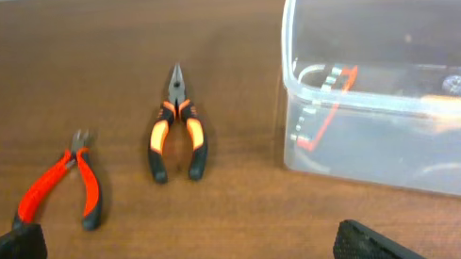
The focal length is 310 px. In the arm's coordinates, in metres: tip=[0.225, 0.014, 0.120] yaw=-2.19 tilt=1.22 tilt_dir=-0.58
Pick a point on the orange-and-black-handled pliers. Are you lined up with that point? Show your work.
Orange-and-black-handled pliers: pixel (177, 106)
Spot straight below the gripper: below the picture
Gap right in the picture ~ -0.027 m
Gap up in the picture ~ 0.195 m
Picture right, in the arm's axes = (cos(yaw), sin(yaw)) = (cos(-2.19), sin(-2.19)) = (-0.580, -0.814)
Picture up, in the arm's axes = (-sin(yaw), cos(yaw)) = (0.814, -0.580)
Move = gap right * picture right + gap up * picture up = -0.027 * (-0.580, -0.814) + 0.195 * (0.814, -0.580) = (0.174, -0.091) m
Goal = tip + move = (0.225, 0.014) + (0.174, -0.091) = (0.399, -0.077) m
Length of the move = sqrt(0.174**2 + (-0.091)**2) = 0.196 m
Lined up (within 0.02 m)? 0.196 >= 0.02, so no
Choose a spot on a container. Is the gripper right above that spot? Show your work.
Container: pixel (386, 30)
Spot straight below the gripper: below the picture
Gap right in the picture ~ 0.194 m
Gap up in the picture ~ 0.253 m
Picture right, in the arm's axes = (cos(yaw), sin(yaw)) = (cos(-2.19), sin(-2.19)) = (-0.580, -0.814)
Picture up, in the arm's axes = (-sin(yaw), cos(yaw)) = (0.814, -0.580)
Move = gap right * picture right + gap up * picture up = 0.194 * (-0.580, -0.814) + 0.253 * (0.814, -0.580) = (0.093, -0.305) m
Goal = tip + move = (0.225, 0.014) + (0.093, -0.305) = (0.318, -0.291) m
Length of the move = sqrt(0.093**2 + (-0.305)**2) = 0.319 m
Lined up (within 0.02 m)? 0.319 >= 0.02, so no
